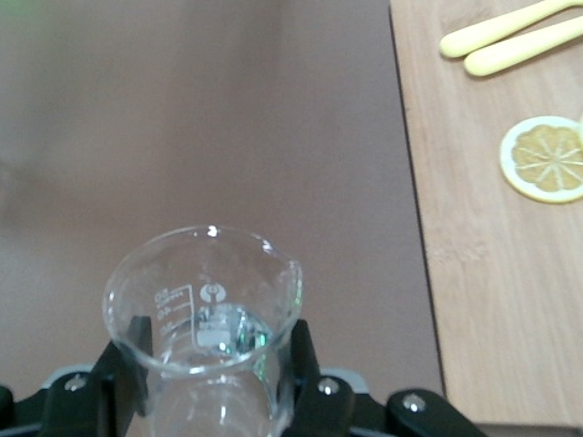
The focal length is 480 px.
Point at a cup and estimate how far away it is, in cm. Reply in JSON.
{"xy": [217, 292], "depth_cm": 16.9}
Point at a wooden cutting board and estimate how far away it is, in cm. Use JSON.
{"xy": [536, 282], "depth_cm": 26.5}
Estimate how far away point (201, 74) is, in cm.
45.9
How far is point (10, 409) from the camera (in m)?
0.11
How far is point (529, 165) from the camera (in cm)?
29.2
